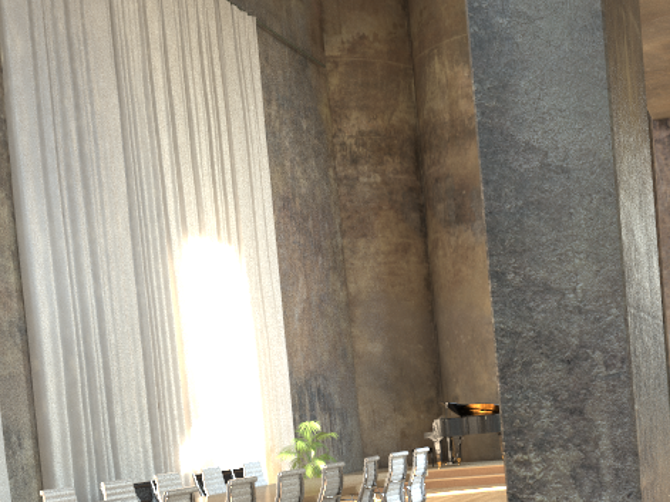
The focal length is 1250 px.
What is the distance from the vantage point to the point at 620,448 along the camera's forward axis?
392cm

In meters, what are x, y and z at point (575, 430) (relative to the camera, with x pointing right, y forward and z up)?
(0.77, 3.98, -0.56)

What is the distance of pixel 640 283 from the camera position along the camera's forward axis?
4382 millimetres

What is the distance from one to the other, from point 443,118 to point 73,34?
10.7 meters

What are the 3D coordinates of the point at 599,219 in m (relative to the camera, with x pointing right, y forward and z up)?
(0.84, 4.02, 0.11)

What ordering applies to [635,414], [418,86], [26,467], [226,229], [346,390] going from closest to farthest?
1. [635,414]
2. [26,467]
3. [226,229]
4. [346,390]
5. [418,86]

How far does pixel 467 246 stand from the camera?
26.3 m

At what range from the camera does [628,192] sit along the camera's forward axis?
14.0ft

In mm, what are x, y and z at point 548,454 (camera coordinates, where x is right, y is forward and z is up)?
(688, 3999, -647)

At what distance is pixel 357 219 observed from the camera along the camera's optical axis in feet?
89.7

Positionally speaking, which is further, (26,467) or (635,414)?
(26,467)

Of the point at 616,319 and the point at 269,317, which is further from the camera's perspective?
the point at 269,317

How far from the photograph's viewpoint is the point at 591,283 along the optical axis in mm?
4011

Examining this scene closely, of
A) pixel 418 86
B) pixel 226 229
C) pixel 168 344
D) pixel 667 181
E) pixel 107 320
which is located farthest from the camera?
pixel 418 86

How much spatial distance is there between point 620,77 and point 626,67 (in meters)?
0.21

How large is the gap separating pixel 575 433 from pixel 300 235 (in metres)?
21.1

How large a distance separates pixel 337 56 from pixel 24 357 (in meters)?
13.6

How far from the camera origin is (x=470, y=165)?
2636cm

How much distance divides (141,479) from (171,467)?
0.90 m

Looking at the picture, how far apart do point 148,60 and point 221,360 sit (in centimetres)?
461

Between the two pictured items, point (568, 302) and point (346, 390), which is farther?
point (346, 390)

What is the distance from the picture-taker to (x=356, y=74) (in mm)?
27822

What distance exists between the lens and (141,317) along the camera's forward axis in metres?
18.4
